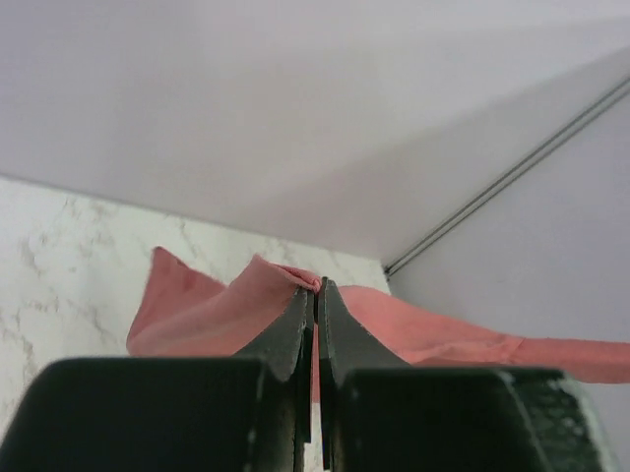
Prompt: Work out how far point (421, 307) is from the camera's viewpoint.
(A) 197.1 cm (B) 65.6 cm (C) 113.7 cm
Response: (C)

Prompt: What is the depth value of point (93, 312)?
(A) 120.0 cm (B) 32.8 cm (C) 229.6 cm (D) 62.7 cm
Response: (D)

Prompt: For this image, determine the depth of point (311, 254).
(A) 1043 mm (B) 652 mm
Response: (A)

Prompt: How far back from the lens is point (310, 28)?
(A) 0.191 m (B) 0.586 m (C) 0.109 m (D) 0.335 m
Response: (B)

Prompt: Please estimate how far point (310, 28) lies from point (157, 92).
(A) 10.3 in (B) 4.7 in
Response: (A)

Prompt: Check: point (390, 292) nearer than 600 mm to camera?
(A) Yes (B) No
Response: (B)

